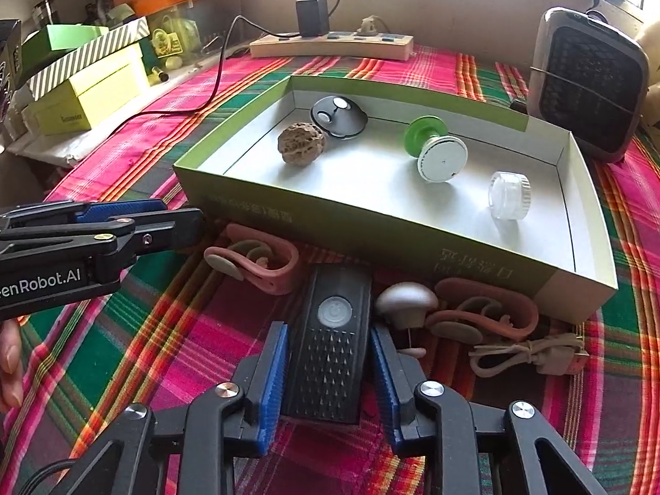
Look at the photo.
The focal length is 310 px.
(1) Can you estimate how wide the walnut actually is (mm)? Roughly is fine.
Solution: 31
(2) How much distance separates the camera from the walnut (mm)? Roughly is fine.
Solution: 184
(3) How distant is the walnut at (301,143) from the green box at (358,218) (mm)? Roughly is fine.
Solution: 83
